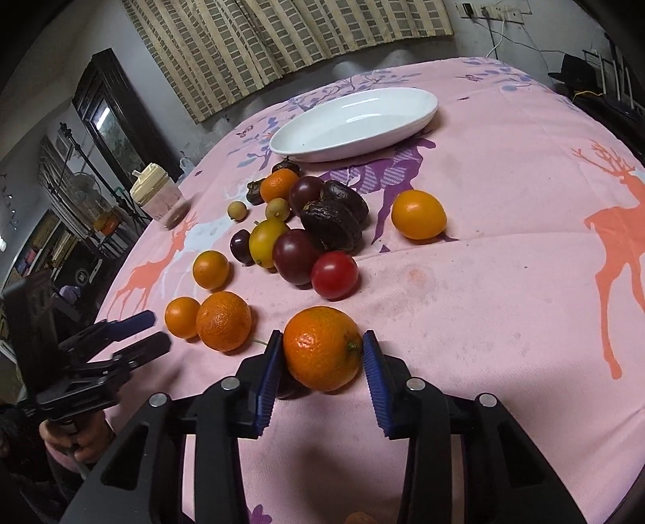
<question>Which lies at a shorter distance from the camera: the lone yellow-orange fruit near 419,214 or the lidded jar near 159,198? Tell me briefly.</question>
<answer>Closer: the lone yellow-orange fruit</answer>
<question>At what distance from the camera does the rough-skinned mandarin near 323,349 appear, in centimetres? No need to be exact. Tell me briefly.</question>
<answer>Roughly 11 cm from the viewpoint.</answer>
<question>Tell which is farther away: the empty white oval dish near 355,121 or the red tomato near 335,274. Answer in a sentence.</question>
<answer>The empty white oval dish lies farther out.</answer>
